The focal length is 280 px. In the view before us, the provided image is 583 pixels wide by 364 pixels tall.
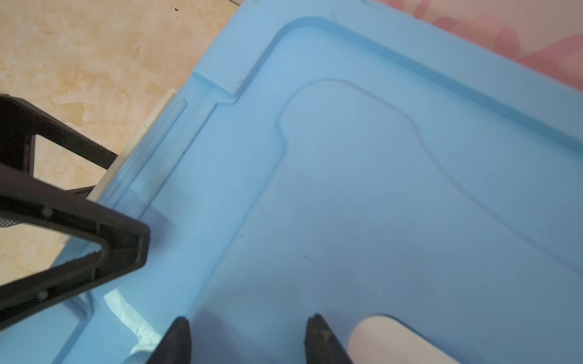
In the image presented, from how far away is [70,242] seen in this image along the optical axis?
9.5cm

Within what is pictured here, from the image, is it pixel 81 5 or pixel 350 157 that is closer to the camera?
pixel 350 157

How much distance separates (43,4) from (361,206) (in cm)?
47.3

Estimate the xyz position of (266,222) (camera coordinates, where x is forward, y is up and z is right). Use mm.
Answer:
(108, -14, -10)

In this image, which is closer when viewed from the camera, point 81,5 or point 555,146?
point 555,146

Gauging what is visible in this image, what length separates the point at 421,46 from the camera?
125 mm

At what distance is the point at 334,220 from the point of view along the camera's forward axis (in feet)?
0.36

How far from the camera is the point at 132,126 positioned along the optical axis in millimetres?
294

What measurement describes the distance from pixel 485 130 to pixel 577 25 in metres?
0.20

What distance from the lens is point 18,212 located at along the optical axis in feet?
0.21

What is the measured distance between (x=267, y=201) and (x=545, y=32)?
0.28m

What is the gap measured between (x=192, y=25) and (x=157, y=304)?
33.2 centimetres

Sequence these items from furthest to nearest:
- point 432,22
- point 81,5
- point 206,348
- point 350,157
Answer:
point 81,5 → point 432,22 → point 350,157 → point 206,348

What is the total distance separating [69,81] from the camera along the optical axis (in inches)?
11.79

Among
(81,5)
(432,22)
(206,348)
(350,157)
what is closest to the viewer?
(206,348)

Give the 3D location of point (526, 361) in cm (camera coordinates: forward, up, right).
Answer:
(10.6, -5.4, 7.3)

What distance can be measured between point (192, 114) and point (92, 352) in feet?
0.30

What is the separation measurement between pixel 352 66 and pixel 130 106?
27.7 centimetres

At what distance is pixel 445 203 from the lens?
11.6 centimetres

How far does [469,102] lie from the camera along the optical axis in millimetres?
126

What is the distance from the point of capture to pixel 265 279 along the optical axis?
0.10 meters

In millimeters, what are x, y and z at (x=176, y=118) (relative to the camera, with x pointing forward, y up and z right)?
(115, 26, -51)
